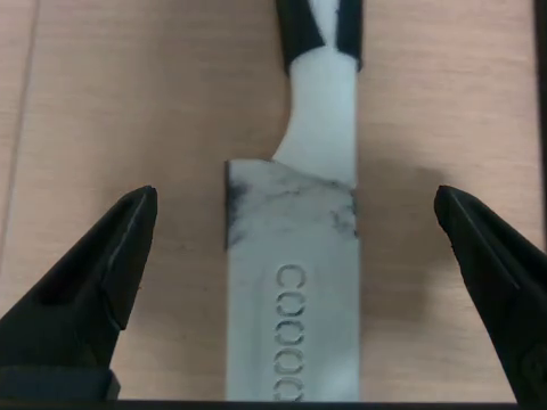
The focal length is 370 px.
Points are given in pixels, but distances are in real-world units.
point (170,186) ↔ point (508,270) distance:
11.8 centimeters
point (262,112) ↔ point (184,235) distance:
5.9 centimeters
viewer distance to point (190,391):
14.4 centimeters
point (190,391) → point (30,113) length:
13.1 centimeters
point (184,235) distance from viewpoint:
14.9 centimeters
